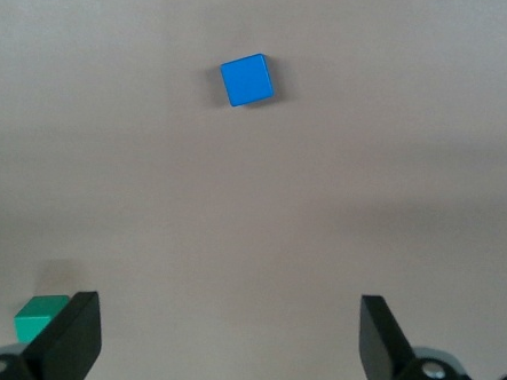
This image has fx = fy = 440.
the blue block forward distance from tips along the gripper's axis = 34.4cm
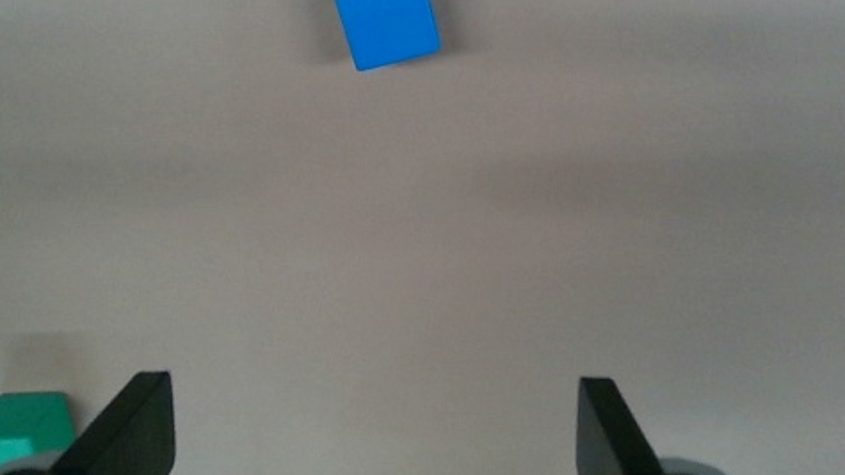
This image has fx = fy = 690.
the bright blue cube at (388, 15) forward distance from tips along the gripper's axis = 23.2cm
